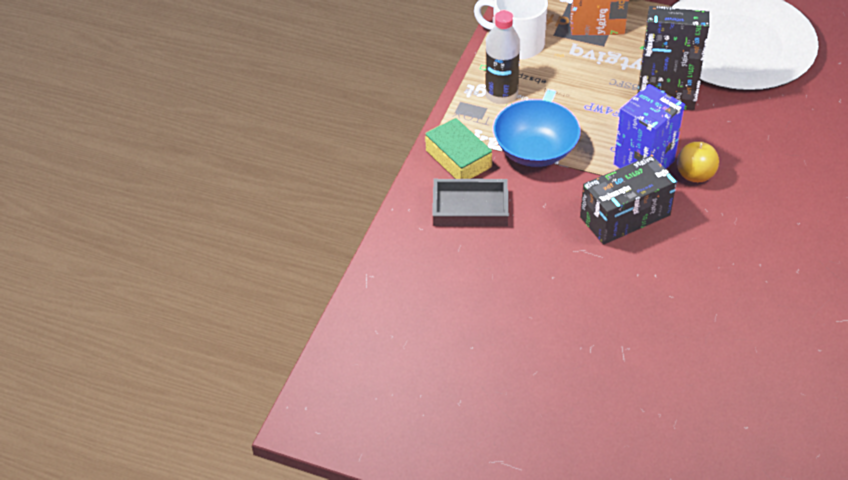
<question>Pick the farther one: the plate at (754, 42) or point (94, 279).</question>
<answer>My answer is point (94, 279).</answer>
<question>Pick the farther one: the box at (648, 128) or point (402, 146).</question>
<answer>My answer is point (402, 146).</answer>
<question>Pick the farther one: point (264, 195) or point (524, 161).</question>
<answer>My answer is point (264, 195).</answer>
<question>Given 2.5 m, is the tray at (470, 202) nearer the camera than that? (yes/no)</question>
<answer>yes</answer>
